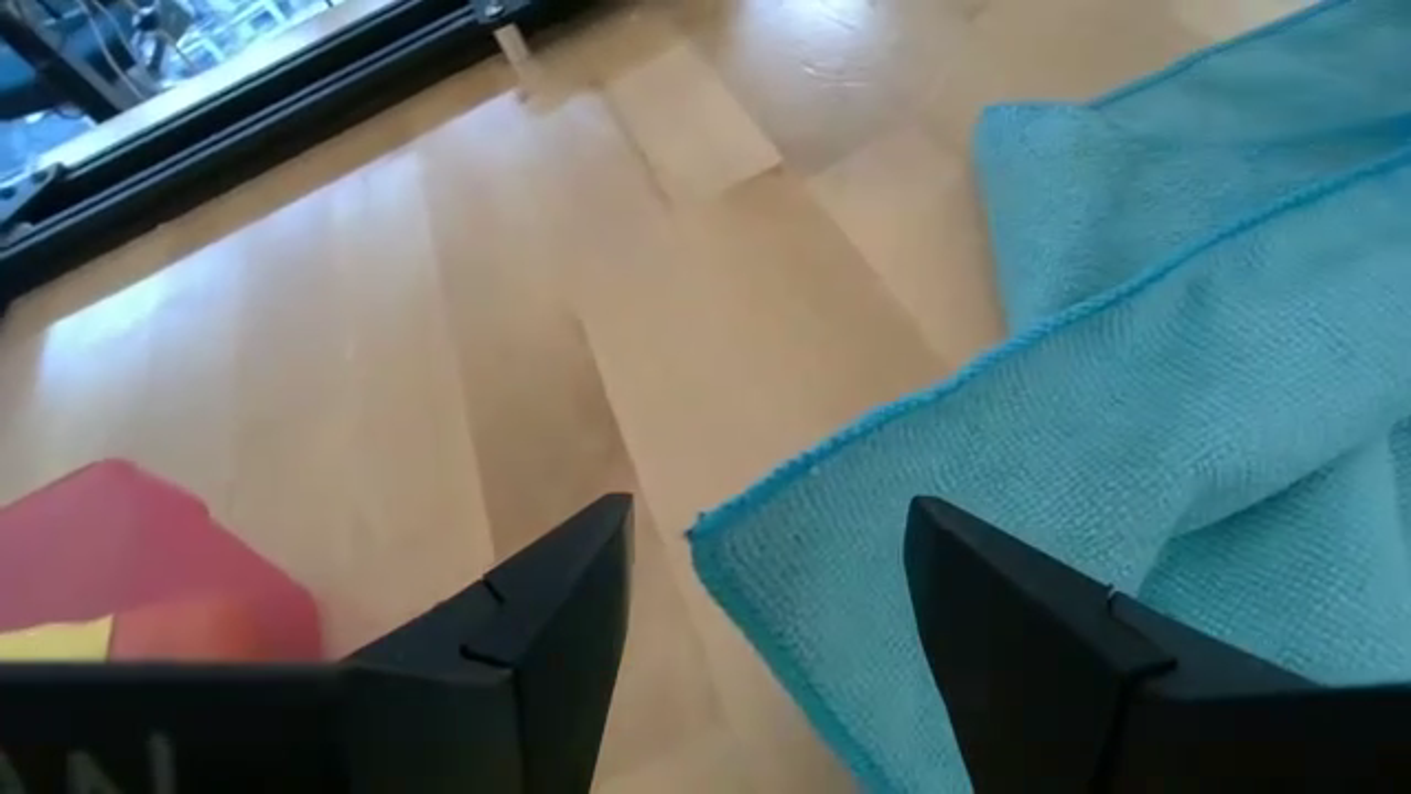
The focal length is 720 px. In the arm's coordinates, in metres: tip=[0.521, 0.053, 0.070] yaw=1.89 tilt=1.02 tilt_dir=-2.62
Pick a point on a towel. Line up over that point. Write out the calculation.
Towel: at (1173, 437)
Spot straight below the gripper: (838, 637)
Offset right in the image: about 0.077 m
Offset up in the image: about 0.037 m
Image right, in the arm's axes = (cos(yaw), sin(yaw)) = (cos(1.89), sin(1.89)) = (-0.314, 0.949)
Image up, in the arm's axes = (-sin(yaw), cos(yaw)) = (-0.949, -0.314)
Move = offset right * image right + offset up * image up = 0.077 * (-0.314, 0.949) + 0.037 * (-0.949, -0.314) = (-0.059, 0.061) m
Goal = tip + move = (0.521, 0.053) + (-0.059, 0.061) = (0.462, 0.114) m
Distance to move = sqrt((-0.059)^2 + 0.061^2) = 0.085 m
Lined up before the move (within 0.02 m)? 0.085 >= 0.02, so no
